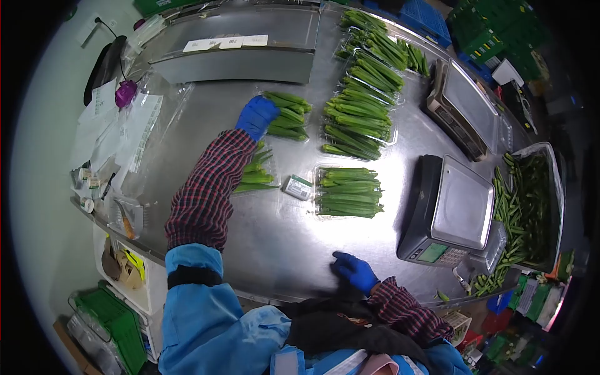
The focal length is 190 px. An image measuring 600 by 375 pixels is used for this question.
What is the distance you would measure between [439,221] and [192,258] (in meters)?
0.560

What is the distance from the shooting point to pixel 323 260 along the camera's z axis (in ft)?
1.682

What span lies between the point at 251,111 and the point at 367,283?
0.469 metres

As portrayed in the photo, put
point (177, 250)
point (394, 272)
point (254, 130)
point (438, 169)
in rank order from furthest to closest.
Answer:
1. point (394, 272)
2. point (438, 169)
3. point (254, 130)
4. point (177, 250)

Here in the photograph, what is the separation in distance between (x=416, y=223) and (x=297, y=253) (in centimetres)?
34.9

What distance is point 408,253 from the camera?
49.3 cm

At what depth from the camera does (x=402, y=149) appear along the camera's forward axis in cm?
52.6

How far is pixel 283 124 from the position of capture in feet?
1.589

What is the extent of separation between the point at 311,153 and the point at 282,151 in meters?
0.079

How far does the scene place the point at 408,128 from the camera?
0.532 m

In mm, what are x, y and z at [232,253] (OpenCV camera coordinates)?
(-204, 171, 501)

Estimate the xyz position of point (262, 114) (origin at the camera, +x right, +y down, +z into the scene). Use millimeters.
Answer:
(-90, -170, 388)

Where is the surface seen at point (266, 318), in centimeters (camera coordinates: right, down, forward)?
(-5.9, 19.7, 25.0)

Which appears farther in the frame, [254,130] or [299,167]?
[299,167]

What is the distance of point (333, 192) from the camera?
45.6cm

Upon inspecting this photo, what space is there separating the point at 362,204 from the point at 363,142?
0.515 feet

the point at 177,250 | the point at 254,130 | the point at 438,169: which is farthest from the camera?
the point at 438,169

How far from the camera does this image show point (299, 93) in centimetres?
51.2

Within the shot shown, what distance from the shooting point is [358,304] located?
393 millimetres

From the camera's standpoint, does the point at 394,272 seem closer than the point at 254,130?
No

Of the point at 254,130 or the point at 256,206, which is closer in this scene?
the point at 254,130

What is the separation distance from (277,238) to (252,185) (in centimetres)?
15.7

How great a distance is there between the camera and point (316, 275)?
0.514 metres
